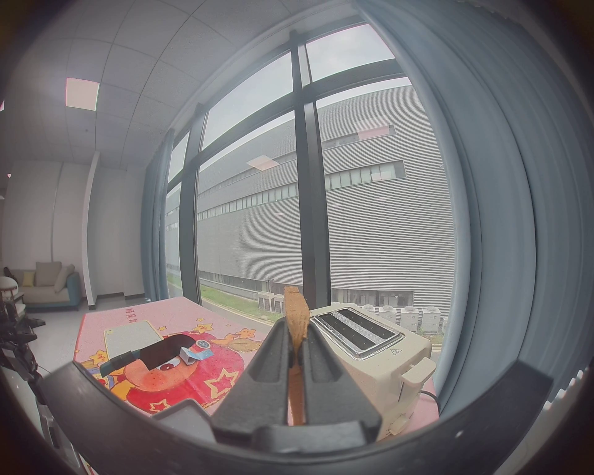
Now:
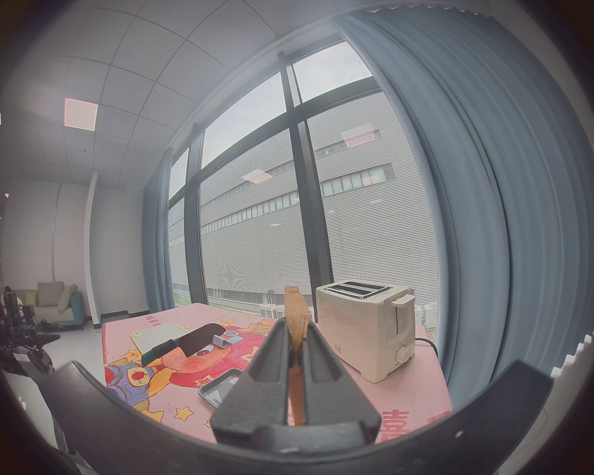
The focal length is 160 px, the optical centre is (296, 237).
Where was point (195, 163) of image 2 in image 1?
[195, 145]
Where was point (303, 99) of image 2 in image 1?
[314, 79]
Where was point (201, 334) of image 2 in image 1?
[167, 345]
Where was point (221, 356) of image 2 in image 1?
[184, 376]
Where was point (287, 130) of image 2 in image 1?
[292, 112]
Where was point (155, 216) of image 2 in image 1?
[153, 199]
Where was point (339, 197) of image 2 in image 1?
[346, 191]
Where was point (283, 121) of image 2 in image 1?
[290, 102]
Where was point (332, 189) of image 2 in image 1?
[340, 182]
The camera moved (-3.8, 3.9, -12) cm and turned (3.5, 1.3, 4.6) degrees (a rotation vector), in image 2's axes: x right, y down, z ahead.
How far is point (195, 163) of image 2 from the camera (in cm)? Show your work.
Match in image 1: (195, 145)
Lens distortion: too large to triangulate
Estimated depth ~ 169.9 cm
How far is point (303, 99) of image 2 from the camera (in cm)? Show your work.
Match in image 1: (314, 79)
Lens distortion: too large to triangulate
Estimated depth ~ 99.9 cm
